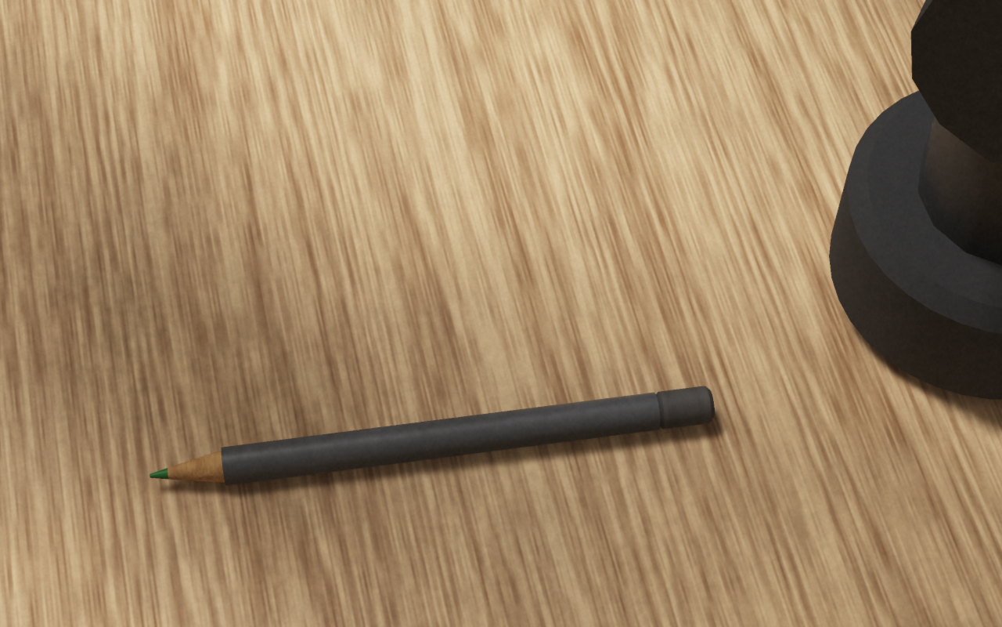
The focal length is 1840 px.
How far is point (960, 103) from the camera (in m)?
0.361
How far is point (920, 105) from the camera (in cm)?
43.3
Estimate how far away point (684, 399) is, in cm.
41.9
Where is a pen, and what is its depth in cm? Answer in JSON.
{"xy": [448, 437], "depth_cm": 41.4}
